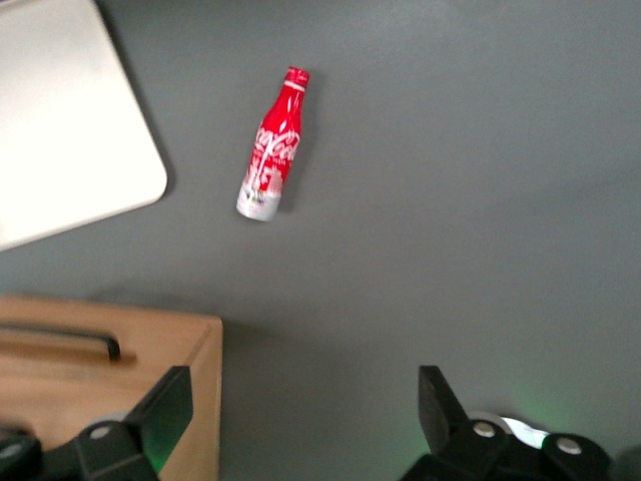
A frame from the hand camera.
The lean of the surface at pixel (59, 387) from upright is 2°.
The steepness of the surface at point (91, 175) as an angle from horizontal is 0°.
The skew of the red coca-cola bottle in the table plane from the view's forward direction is 19°.
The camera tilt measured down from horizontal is 73°.
